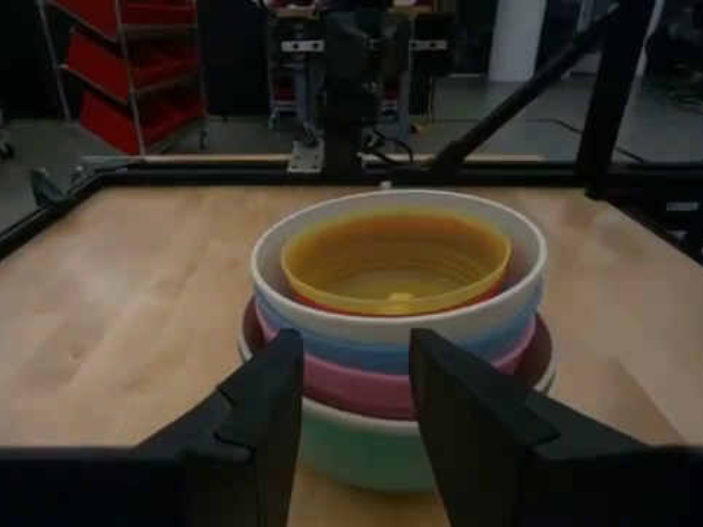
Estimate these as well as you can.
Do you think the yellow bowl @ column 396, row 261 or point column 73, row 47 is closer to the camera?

The yellow bowl @ column 396, row 261.

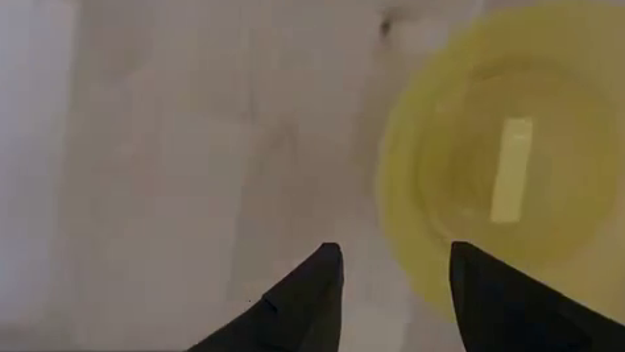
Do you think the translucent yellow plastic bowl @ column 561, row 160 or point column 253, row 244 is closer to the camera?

The translucent yellow plastic bowl @ column 561, row 160.

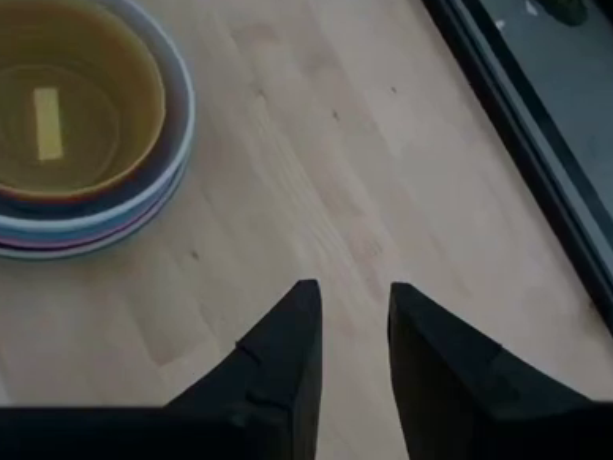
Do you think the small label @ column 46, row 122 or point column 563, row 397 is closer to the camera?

Point column 563, row 397.

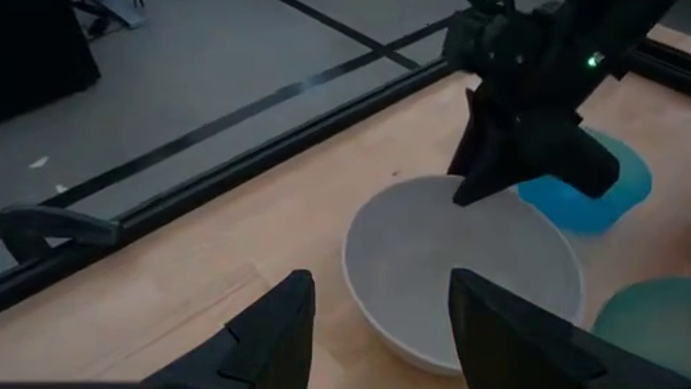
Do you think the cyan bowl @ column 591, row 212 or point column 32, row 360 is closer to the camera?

Point column 32, row 360.

